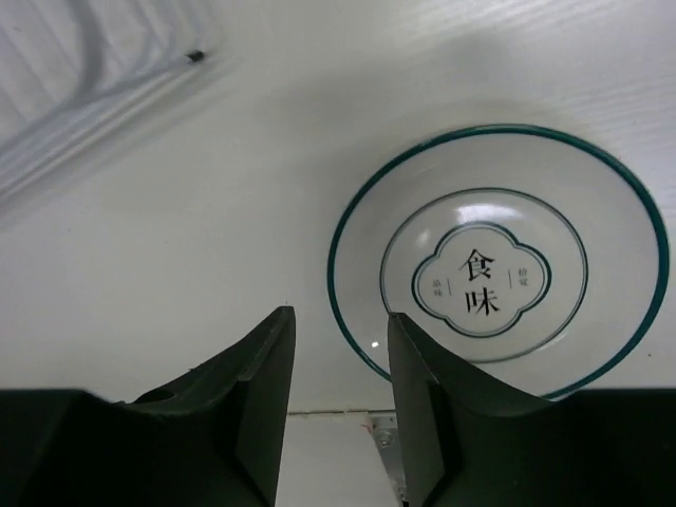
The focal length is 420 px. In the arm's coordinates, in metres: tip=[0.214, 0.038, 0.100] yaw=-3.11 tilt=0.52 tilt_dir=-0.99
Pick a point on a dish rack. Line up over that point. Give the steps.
Dish rack: pixel (82, 62)
Spot straight below the gripper: (394, 218)
Offset right in the picture ≈ -0.203 m
Offset up in the picture ≈ 0.088 m
Picture right, in the arm's axes = (cos(yaw), sin(yaw)) = (cos(-3.11), sin(-3.11)) = (-1.000, -0.032)
Picture up, in the arm's axes = (-sin(yaw), cos(yaw)) = (0.032, -1.000)
Move = offset right · picture right + offset up · picture up = -0.203 · (-1.000, -0.032) + 0.088 · (0.032, -1.000) = (0.206, -0.082) m
New position = tip + move = (0.214, 0.038) + (0.206, -0.082) = (0.420, -0.044) m
Distance to move = √(0.206² + (-0.082)²) = 0.222 m
Lined up before moving (within 0.02 m)? 0.222 ≥ 0.02, so no
